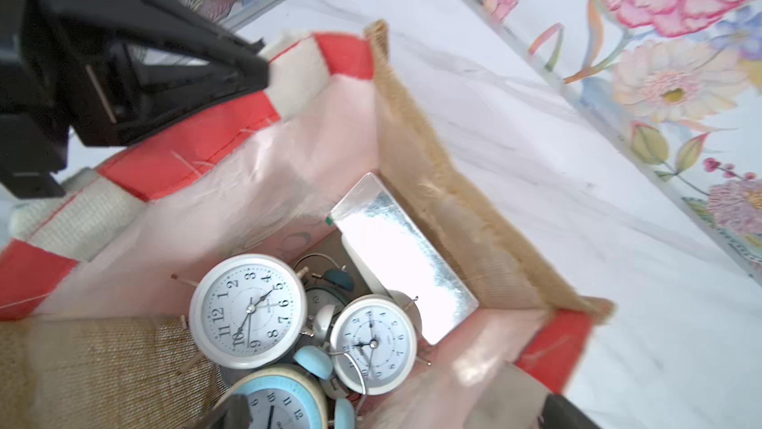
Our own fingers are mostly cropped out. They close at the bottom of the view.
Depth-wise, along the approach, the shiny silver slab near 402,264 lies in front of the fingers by 194 millimeters.
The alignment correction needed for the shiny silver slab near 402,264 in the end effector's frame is 5 millimeters to the right and 62 millimeters down.
